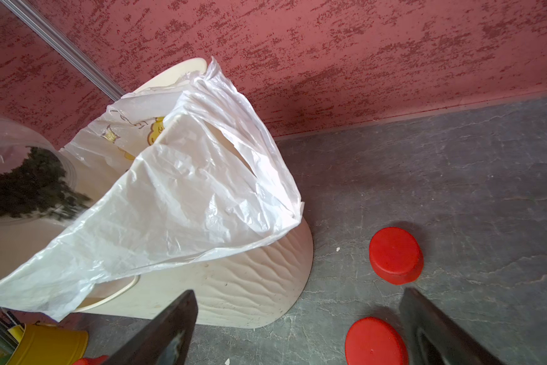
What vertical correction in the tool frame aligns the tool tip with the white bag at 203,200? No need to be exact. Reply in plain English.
The gripper's vertical error to the white bag, expressed in its own frame, is 1 centimeter up.

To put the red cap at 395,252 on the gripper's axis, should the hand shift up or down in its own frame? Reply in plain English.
For pointing at the red cap at 395,252, the required vertical shift in the gripper's frame is down.

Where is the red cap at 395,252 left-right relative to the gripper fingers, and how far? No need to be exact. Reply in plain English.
Centering the tool tip on the red cap at 395,252 calls for a sideways translation of 13 centimeters to the right.

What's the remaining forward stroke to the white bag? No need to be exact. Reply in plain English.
The forward distance from the fingertips along the approach axis to the white bag is 7 centimeters.

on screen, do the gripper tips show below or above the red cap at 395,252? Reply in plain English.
The gripper tips appear below the red cap at 395,252 in the image.

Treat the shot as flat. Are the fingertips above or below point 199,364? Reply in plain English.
The fingertips appear above point 199,364 in the shot.

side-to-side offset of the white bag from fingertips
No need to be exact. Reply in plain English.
The lateral shift required before the jaws line up with the white bag is 7 centimeters to the left.

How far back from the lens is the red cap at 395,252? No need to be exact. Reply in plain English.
From the lens, the red cap at 395,252 is about 29 centimeters away.

